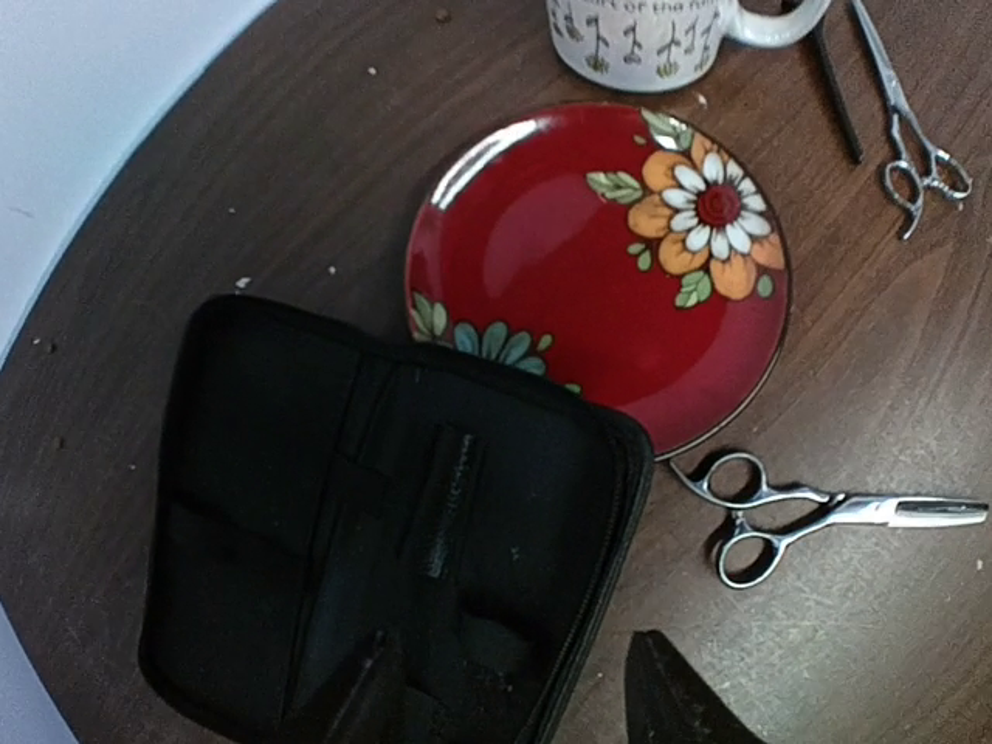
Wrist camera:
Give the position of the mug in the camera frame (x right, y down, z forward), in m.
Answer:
[0.051, -0.147, 0.188]
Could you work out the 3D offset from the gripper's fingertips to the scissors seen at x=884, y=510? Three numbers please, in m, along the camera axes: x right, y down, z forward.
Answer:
[0.162, 0.001, 0.090]
